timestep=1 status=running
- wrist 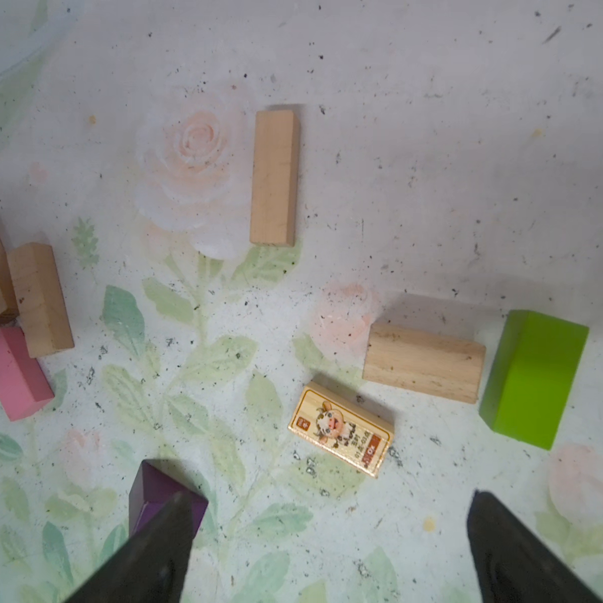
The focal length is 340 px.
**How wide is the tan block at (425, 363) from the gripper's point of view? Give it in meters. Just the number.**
0.03

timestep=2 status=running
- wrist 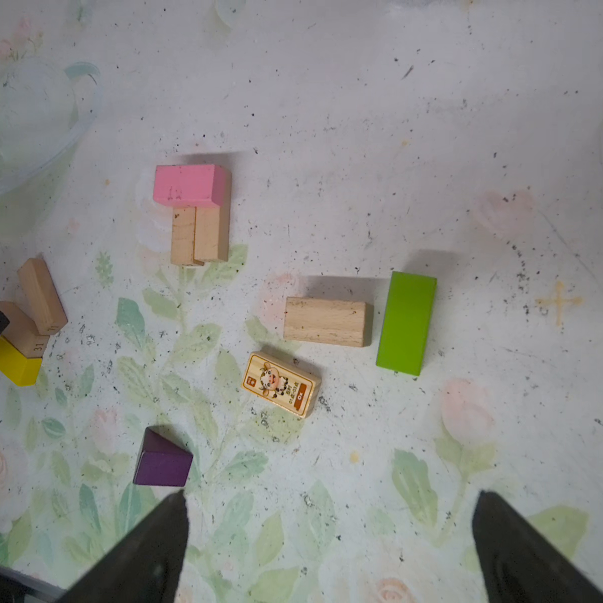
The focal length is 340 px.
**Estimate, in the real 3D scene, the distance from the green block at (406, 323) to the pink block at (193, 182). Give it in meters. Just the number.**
0.20

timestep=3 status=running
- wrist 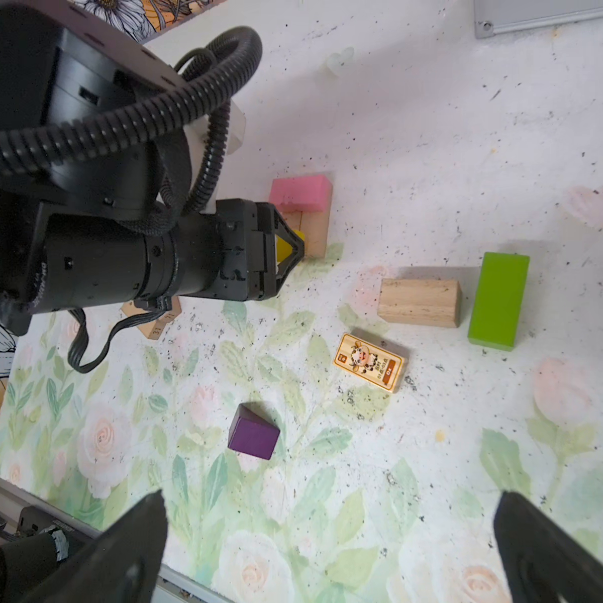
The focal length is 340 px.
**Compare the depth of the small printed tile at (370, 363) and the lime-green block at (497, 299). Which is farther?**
small printed tile

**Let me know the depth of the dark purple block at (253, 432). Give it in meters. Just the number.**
0.32

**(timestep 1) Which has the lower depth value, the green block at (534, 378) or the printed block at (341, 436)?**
green block

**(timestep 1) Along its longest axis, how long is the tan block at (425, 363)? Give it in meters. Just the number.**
0.06

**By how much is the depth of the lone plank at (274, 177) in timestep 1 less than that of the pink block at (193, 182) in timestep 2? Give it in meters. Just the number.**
0.07

